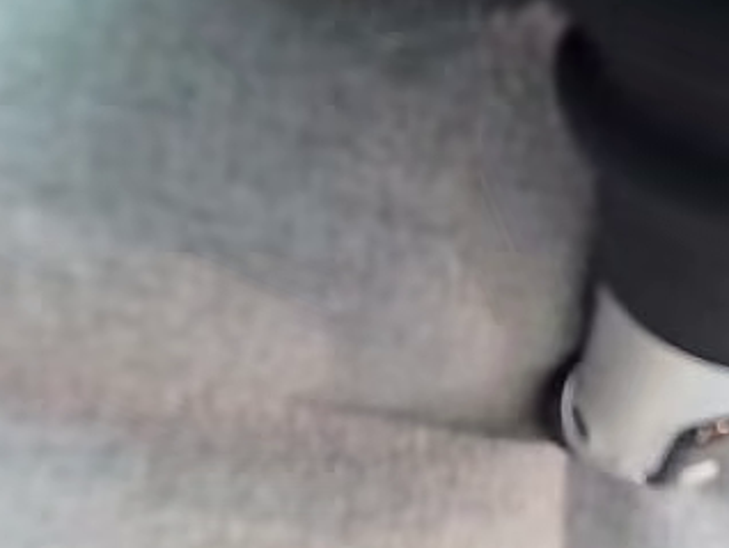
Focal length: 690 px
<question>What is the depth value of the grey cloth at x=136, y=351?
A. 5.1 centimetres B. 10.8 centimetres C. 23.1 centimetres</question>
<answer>B.</answer>
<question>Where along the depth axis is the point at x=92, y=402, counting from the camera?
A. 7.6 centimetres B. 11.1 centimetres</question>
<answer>B.</answer>
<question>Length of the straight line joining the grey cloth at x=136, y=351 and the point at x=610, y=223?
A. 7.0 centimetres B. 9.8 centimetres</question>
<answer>A.</answer>
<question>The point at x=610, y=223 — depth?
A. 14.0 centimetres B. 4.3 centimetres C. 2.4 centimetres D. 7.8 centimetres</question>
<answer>D.</answer>
